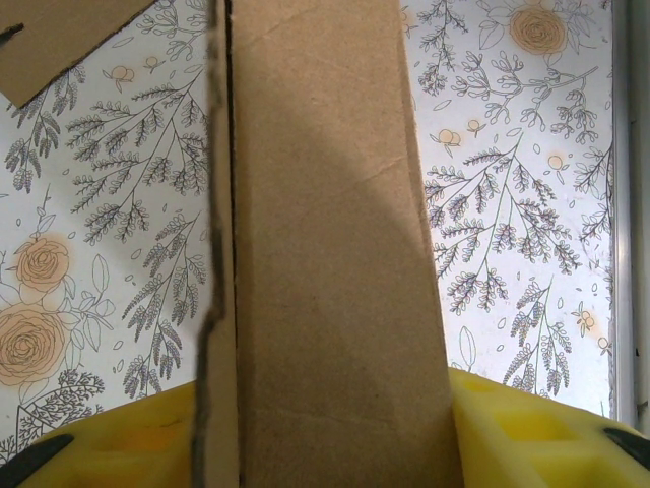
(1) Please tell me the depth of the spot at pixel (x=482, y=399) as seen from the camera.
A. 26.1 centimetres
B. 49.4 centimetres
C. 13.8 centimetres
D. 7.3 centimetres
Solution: D
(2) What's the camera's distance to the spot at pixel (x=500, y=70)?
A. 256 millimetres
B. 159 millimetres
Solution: A
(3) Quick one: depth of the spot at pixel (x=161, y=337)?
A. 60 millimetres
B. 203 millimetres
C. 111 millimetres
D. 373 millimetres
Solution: B
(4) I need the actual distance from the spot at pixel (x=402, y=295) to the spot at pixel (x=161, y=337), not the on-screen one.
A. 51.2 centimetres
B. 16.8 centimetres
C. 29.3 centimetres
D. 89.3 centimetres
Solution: B
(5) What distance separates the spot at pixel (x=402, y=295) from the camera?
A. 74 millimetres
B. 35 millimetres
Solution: A
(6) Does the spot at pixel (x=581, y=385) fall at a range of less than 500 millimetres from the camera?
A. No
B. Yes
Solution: B
